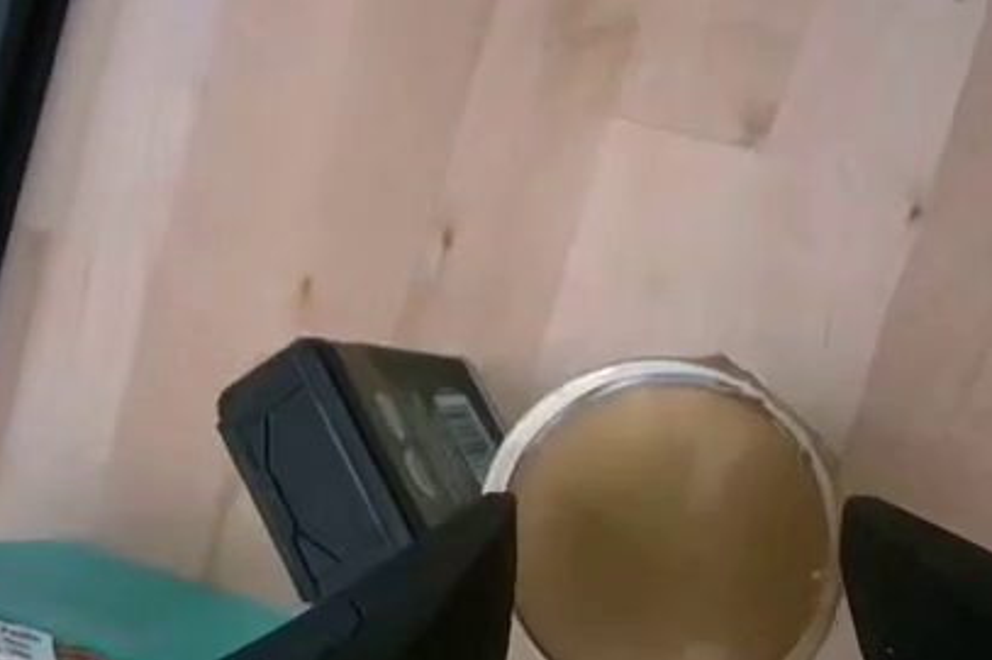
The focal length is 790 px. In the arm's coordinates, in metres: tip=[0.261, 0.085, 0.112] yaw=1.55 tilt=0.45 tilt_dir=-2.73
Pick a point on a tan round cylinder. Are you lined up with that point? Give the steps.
Tan round cylinder: at (671, 544)
Spot straight below the gripper: (689, 533)
Offset right in the picture ~ -0.003 m
Offset up in the picture ~ -0.002 m
Picture right, in the arm's axes = (cos(yaw), sin(yaw)) = (cos(1.55), sin(1.55)) = (0.021, 1.000)
Picture up, in the arm's axes = (-sin(yaw), cos(yaw)) = (-1.000, 0.021)
Move = offset right * picture right + offset up * picture up = -0.003 * (0.021, 1.000) + (-0.002) * (-1.000, 0.021) = (0.002, -0.003) m
Target = tip + move = (0.261, 0.085) + (0.002, -0.003) = (0.263, 0.082) m
Distance to move = sqrt(0.002**2 + (-0.003)**2) = 0.004 m
Lined up (within 0.02 m)? 0.004 < 0.02, so yes
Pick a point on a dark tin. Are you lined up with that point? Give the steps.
Dark tin: at (349, 456)
Spot straight below the gripper: (689, 533)
Offset right in the picture ~ -0.073 m
Offset up in the picture ~ 0.011 m
Picture right, in the arm's axes = (cos(yaw), sin(yaw)) = (cos(1.55), sin(1.55)) = (0.021, 1.000)
Picture up, in the arm's axes = (-sin(yaw), cos(yaw)) = (-1.000, 0.021)
Move = offset right * picture right + offset up * picture up = -0.073 * (0.021, 1.000) + 0.011 * (-1.000, 0.021) = (-0.013, -0.073) m
Target = tip + move = (0.261, 0.085) + (-0.013, -0.073) = (0.248, 0.012) m
Distance to move = sqrt((-0.013)**2 + (-0.073)**2) = 0.074 m
Lined up (within 0.02 m)? 0.074 >= 0.02, so no
